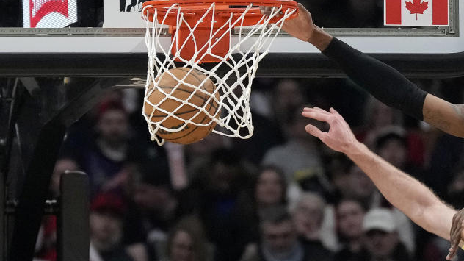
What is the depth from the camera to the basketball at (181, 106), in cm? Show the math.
Edges: (181, 67), (181, 144)
True size across the view ≈ 28.6 cm
Size in pixels = 144 − 67 = 77 px
Focal length ≈ 2370 px
Distance = focal length × true size ÷ size in pixels = 2370 × 28.6 ÷ 77 = 880.3 cm
